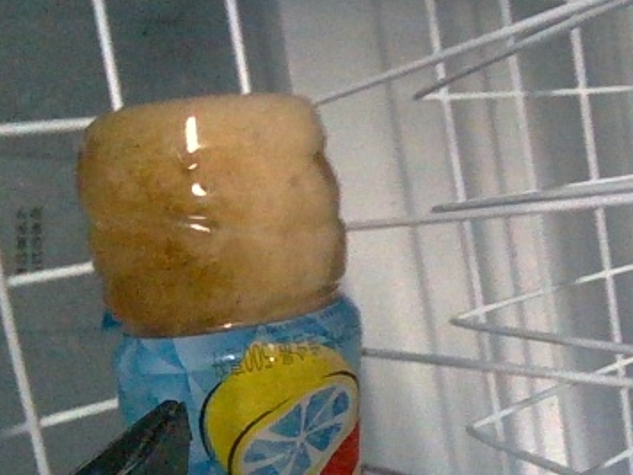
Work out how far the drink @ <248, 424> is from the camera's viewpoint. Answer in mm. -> 148 mm
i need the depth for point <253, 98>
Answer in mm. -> 161 mm
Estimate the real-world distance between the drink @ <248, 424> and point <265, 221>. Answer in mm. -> 43 mm
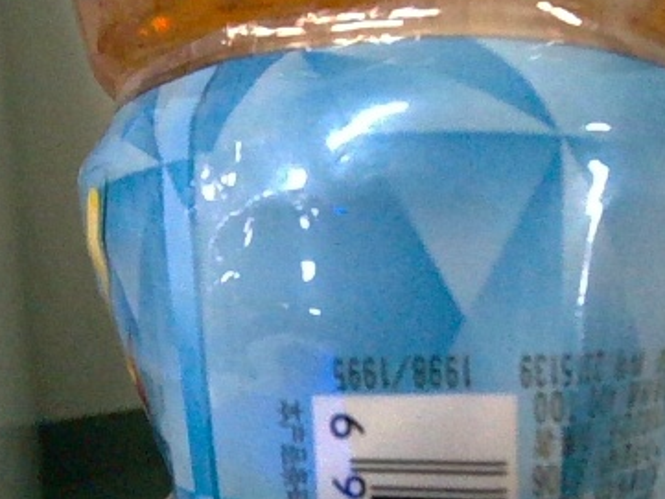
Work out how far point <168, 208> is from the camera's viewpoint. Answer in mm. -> 67 mm
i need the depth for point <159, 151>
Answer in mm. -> 68 mm
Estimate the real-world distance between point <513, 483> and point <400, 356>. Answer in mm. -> 15 mm
